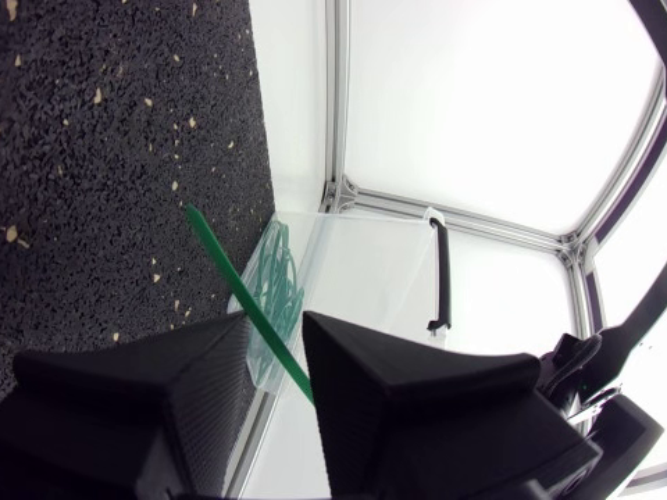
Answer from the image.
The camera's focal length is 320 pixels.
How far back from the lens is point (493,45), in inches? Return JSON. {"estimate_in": 17.5}
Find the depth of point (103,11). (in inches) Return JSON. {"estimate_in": 2.5}
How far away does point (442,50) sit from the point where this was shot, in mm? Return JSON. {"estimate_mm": 485}
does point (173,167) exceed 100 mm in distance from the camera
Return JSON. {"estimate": true}
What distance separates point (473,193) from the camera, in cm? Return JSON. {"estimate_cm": 74.8}
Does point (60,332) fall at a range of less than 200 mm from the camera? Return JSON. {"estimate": true}
